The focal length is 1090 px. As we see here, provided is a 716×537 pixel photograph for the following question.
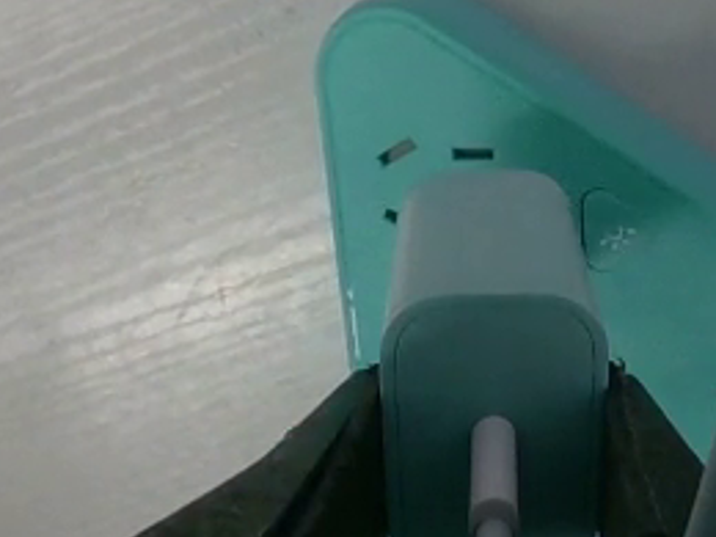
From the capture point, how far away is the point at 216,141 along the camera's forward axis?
23.5cm

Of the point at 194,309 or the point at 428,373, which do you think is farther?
the point at 194,309

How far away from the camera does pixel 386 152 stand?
0.201 m

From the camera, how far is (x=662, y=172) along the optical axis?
189 millimetres

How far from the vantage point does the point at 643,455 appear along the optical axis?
108 millimetres

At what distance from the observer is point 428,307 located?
0.423 ft

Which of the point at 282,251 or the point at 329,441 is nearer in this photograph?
the point at 329,441

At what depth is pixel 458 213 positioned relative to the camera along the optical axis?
0.505 ft

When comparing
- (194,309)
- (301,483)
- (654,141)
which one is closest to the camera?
(301,483)

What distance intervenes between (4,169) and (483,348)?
0.479 ft

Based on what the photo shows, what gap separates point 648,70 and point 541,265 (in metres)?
0.101

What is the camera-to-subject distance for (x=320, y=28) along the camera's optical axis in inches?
8.81

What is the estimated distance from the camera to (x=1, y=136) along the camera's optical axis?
23.9 cm

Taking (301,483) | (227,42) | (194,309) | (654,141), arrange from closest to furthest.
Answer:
1. (301,483)
2. (654,141)
3. (227,42)
4. (194,309)

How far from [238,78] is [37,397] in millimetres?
90

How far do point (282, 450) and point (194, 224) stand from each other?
0.132 m

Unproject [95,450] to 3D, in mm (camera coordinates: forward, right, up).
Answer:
(265, -60, -43)

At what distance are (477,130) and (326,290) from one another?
0.212 ft

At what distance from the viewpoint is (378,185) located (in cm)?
20.4

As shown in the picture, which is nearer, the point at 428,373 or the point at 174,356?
the point at 428,373

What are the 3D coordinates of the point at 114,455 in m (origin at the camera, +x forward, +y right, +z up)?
(0.266, -0.056, -0.044)

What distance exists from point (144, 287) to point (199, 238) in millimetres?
17

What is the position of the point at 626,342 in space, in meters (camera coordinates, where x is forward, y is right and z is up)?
(0.203, 0.052, -0.014)
